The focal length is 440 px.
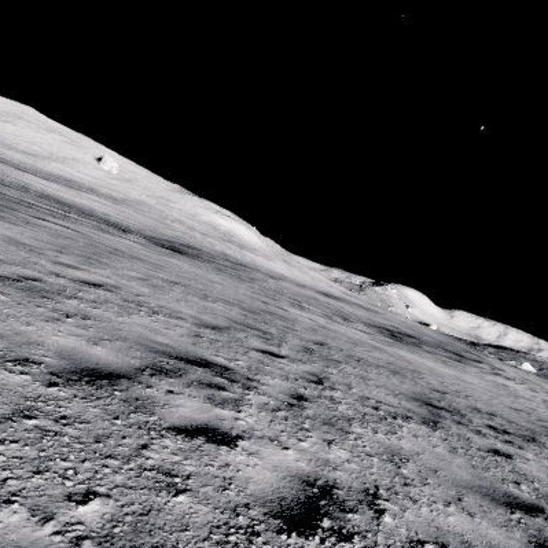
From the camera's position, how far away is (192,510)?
2.44 m

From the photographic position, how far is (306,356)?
28.7 ft

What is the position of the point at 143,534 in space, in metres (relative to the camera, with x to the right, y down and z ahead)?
(-0.67, 1.34, 2.08)

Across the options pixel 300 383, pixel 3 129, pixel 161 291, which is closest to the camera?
pixel 300 383

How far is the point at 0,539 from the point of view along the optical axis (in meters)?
1.71

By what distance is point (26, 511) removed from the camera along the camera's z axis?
1917mm

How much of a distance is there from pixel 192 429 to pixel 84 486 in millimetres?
1300

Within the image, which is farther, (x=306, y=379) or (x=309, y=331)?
(x=309, y=331)

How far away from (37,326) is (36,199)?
1823cm

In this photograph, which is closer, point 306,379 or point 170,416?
point 170,416

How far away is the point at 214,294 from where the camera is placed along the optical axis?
40.8ft

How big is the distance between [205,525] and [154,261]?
12.8 metres

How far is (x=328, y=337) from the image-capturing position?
1327cm

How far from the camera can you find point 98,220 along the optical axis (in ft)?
74.9

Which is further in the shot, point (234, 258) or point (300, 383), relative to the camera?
point (234, 258)

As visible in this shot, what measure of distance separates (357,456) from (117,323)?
135 inches

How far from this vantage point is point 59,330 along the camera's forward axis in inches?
178

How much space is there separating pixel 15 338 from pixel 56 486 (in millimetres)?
2144

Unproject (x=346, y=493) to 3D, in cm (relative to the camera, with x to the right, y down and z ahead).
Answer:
(60, 182, 347)

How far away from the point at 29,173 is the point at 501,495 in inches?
1676

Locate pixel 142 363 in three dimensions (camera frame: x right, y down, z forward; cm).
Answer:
(-142, 97, 455)

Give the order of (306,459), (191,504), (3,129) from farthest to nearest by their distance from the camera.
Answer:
(3,129) > (306,459) > (191,504)

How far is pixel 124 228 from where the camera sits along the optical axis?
24.6m
